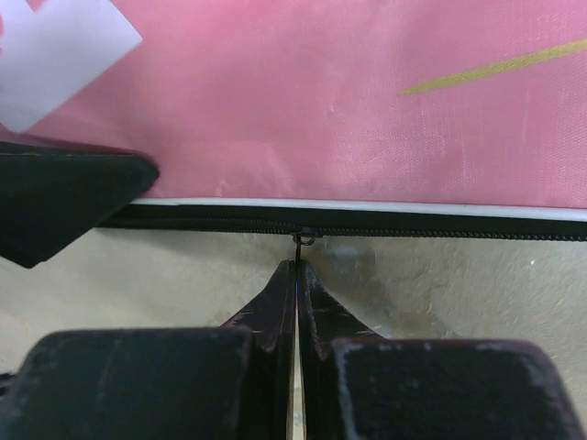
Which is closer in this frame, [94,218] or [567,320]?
[567,320]

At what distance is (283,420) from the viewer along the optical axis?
0.220ft

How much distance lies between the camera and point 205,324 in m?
0.190

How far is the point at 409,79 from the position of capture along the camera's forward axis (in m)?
0.110

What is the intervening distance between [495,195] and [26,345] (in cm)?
34.4

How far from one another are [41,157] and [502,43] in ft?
0.510

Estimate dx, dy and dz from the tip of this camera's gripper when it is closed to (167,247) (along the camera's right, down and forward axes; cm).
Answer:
(-6.5, -0.7, 3.0)

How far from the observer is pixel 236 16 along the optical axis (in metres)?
0.119

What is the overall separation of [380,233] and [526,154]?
0.051 meters

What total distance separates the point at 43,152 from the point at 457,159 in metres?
0.147

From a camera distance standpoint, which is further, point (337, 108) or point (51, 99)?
point (51, 99)

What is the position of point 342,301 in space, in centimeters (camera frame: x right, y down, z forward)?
(1.7, 3.1, 15.1)

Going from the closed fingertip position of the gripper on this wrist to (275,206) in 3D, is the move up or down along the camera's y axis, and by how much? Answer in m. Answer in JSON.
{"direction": "up", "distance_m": 0.025}

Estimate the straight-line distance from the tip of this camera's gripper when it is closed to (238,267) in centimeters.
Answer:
3.1

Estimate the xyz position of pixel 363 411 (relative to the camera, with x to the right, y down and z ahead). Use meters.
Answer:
(0.005, 0.015, 0.029)

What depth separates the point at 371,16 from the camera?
106mm

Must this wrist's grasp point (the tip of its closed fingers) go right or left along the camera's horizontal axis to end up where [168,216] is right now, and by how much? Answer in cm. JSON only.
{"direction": "left", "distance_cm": 5.8}

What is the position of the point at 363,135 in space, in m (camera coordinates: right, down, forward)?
(0.021, -0.031, 0.122)

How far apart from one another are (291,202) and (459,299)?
72 mm

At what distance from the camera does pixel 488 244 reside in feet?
0.392

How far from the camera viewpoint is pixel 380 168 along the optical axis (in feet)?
0.408

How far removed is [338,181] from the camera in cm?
13.1

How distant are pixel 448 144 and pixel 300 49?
57 mm

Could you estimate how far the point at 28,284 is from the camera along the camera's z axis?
9.68 inches
